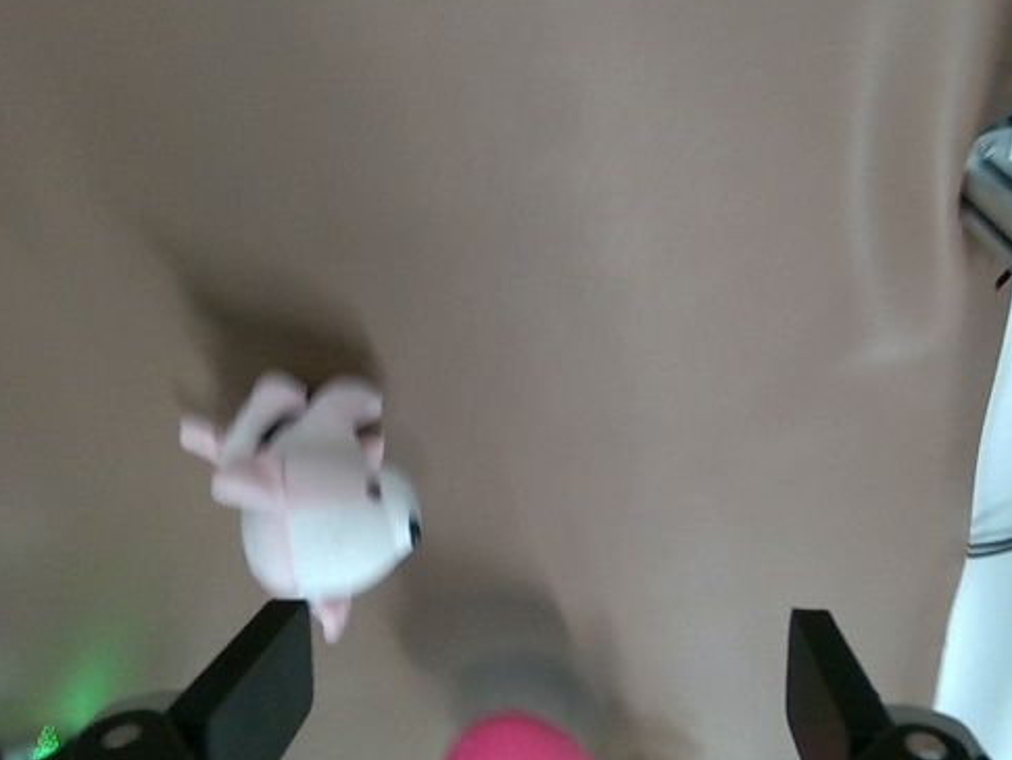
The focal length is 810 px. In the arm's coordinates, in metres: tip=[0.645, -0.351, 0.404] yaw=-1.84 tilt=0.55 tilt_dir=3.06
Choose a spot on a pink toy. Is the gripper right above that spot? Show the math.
Pink toy: at (328, 514)
Going straight down, the gripper lands at: (503, 76)
Offset right in the image ≈ -0.130 m
Offset up in the image ≈ -0.221 m
Image right, in the arm's axes = (cos(yaw), sin(yaw)) = (cos(-1.84), sin(-1.84)) = (-0.266, -0.964)
Image up, in the arm's axes = (-sin(yaw), cos(yaw)) = (0.964, -0.266)
Move = offset right × image right + offset up × image up = -0.130 × (-0.266, -0.964) + (-0.221) × (0.964, -0.266) = (-0.178, 0.184) m
Target = tip + move = (0.645, -0.351) + (-0.178, 0.184) = (0.467, -0.167) m
Length of the move = √((-0.178)² + 0.184²) = 0.256 m
Lined up (within 0.02 m)? 0.256 ≥ 0.02, so no
